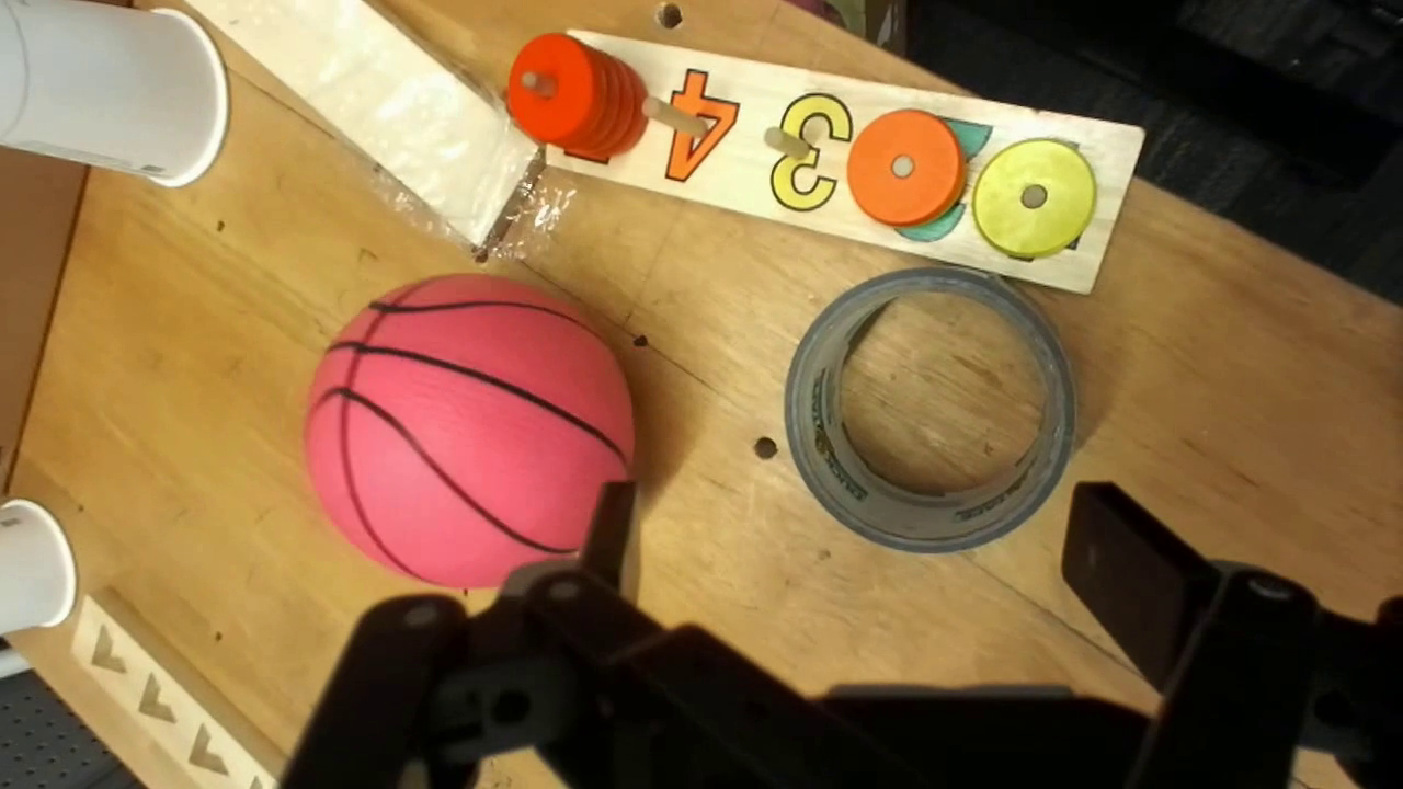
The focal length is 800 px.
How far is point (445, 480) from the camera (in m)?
0.259
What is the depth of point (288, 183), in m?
0.408
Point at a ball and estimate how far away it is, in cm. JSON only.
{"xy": [471, 432], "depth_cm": 25.9}
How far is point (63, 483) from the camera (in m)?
0.526
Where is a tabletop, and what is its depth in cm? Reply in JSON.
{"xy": [209, 330], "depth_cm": 44.7}
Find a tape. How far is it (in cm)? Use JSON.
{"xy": [821, 421], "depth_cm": 28.9}
